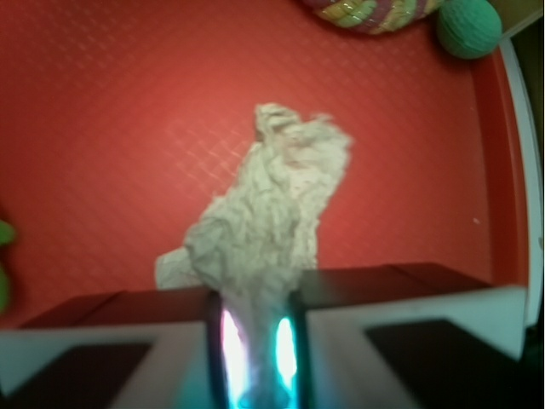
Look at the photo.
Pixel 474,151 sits 173 millimeters from the camera.
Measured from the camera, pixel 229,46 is 158 millimeters away.
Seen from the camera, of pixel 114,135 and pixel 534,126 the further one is pixel 534,126.
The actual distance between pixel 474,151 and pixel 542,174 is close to 73 millimeters.
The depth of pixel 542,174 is 186 millimeters.
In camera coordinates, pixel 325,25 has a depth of 166 millimeters.
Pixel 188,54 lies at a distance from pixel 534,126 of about 251 millimeters.
